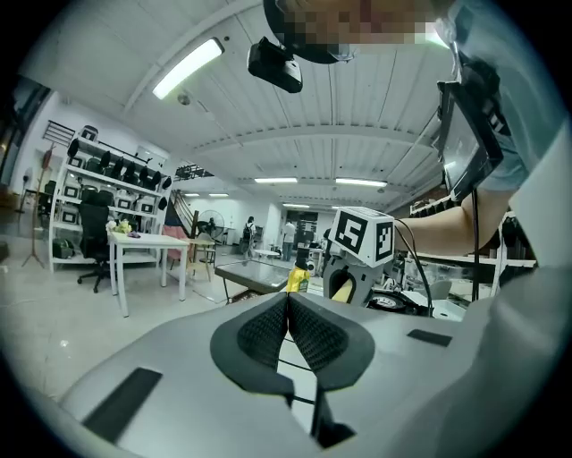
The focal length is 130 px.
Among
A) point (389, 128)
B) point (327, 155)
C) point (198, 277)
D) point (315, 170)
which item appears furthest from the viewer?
point (315, 170)

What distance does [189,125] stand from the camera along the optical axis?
204.8cm

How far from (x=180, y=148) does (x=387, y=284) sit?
589.9 cm

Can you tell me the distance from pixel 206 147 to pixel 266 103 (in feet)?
6.488

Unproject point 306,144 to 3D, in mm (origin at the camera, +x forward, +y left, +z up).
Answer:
(2559, -435, 1726)

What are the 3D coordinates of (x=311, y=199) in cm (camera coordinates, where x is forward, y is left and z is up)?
(509.5, -100.7, 107.2)

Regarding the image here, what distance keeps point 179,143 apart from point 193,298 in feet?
11.610

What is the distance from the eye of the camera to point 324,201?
16.432ft

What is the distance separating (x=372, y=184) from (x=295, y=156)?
1.998 m

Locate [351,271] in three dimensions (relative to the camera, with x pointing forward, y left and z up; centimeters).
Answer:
(19.5, -10.4, -7.1)

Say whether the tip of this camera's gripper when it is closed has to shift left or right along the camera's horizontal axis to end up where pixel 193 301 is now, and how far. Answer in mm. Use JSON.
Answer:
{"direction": "left", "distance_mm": 1230}

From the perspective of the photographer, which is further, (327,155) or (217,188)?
(217,188)

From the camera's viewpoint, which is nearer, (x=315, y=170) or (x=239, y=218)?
(x=315, y=170)

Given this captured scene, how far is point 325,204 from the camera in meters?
4.972

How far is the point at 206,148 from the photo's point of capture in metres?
2.731

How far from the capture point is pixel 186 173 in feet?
15.764

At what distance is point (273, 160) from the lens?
3374 mm

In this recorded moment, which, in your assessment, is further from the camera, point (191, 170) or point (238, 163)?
point (191, 170)

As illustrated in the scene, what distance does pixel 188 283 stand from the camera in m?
1.946

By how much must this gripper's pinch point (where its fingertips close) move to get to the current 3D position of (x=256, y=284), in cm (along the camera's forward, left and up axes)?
(84.9, 22.1, -38.5)

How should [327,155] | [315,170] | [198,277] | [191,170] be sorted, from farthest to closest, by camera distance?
[191,170] → [315,170] → [327,155] → [198,277]

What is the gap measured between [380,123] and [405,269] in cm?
278.3

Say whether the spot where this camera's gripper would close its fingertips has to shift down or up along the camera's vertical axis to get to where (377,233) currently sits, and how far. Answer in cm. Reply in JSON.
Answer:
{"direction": "up", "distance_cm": 4.5}

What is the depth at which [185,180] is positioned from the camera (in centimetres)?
481.1

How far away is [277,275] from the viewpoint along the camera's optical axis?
120.3 centimetres

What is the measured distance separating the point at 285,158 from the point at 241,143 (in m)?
1.186

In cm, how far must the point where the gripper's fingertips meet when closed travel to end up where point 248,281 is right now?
100.0
